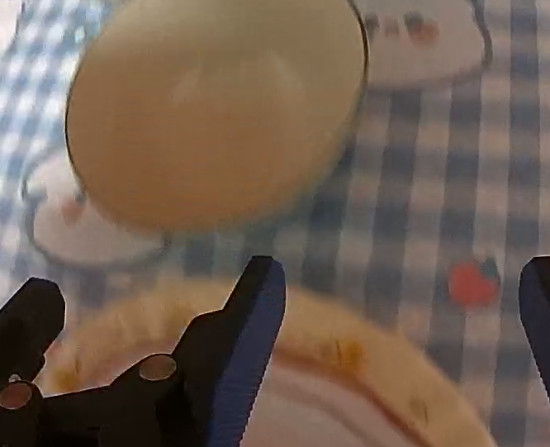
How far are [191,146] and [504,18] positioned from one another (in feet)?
0.562

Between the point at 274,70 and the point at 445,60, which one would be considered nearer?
the point at 274,70

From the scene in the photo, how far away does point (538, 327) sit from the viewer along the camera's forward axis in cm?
8.6

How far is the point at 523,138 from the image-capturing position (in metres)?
0.211

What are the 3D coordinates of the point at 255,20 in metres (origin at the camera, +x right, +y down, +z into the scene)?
(-0.011, -0.086, 0.207)

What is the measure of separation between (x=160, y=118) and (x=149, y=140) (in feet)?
0.036

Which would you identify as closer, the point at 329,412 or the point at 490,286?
the point at 329,412

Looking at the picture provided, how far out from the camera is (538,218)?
0.200 m

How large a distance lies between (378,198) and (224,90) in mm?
84

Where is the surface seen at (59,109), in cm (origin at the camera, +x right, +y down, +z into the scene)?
(-13.9, -6.4, 29.5)

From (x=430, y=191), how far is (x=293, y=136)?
0.066m

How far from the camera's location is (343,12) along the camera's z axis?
0.175 m

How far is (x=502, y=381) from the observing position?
0.617ft

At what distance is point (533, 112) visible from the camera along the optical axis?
0.697 feet

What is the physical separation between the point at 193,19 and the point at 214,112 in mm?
43

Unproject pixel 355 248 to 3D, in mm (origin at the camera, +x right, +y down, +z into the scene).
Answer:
(35, 11, 221)

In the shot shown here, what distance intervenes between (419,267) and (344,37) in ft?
0.329

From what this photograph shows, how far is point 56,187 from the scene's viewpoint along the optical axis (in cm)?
27.8

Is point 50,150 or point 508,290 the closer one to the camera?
point 508,290

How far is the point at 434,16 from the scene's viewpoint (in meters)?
0.241

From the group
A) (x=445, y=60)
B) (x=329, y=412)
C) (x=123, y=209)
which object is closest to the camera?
(x=329, y=412)

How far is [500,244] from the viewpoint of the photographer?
7.97 inches

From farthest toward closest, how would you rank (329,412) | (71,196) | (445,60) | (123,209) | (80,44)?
1. (80,44)
2. (71,196)
3. (445,60)
4. (123,209)
5. (329,412)
